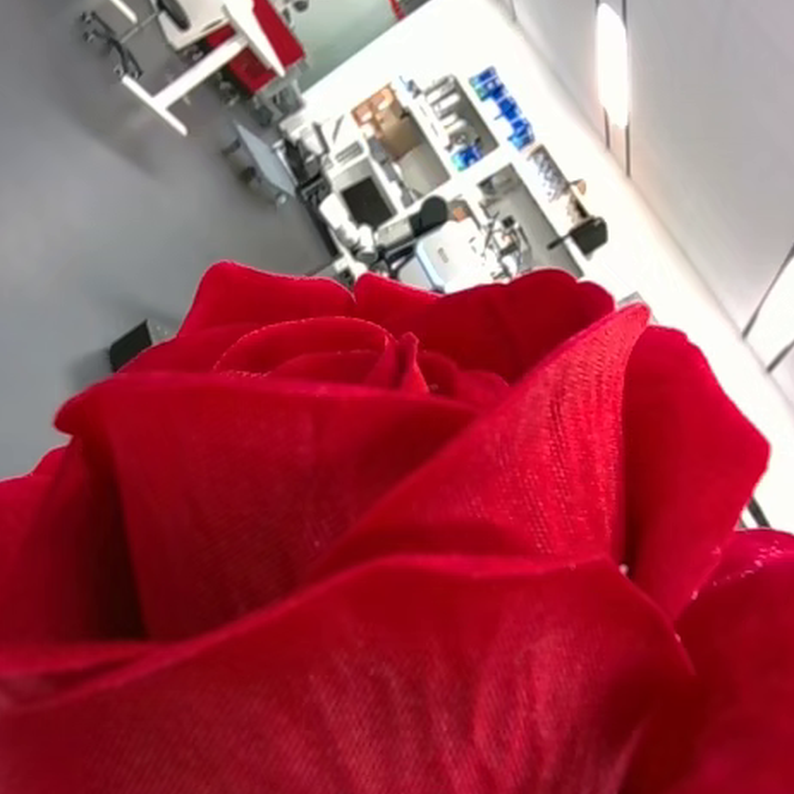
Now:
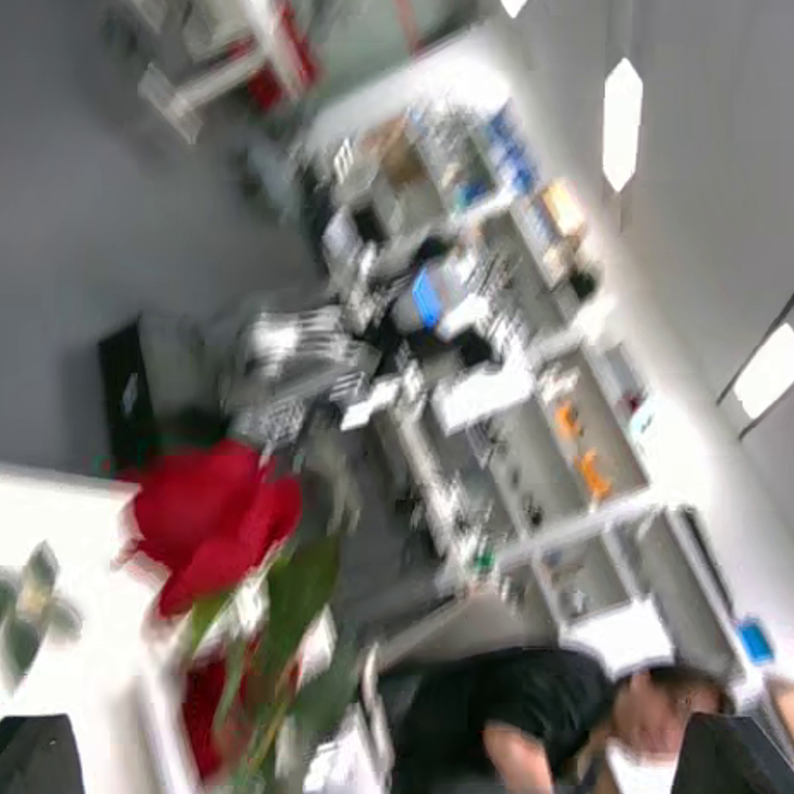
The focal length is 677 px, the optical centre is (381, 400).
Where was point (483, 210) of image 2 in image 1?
[484, 167]
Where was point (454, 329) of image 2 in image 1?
[463, 292]
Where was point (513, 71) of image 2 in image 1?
[499, 21]
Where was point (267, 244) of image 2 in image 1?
[269, 229]
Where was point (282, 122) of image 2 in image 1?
[270, 104]
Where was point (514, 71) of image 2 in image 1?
[500, 20]
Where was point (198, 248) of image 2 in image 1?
[200, 241]
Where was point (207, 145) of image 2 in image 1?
[197, 136]
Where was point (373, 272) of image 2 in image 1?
[376, 244]
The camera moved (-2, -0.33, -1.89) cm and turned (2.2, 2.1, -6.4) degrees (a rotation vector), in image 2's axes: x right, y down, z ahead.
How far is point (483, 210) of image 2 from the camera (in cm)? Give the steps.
Same point in image 1: (484, 167)
Lens distortion: small
With the camera's turn undone = (484, 167) rotated by (-2.2, -2.1, 6.4) degrees = (481, 208)
Disparity in x = 481 - 483 = -2 px, too small to triangulate
Depth by eye ~ 613.0 cm
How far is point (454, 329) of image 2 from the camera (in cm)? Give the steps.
Same point in image 1: (463, 292)
Lens distortion: small
With the camera's turn undone = (463, 292) rotated by (-2.2, -2.1, 6.4) degrees = (448, 327)
Disparity in x = 448 - 454 = -6 px, too small to triangulate
Depth by eye ~ 216.7 cm
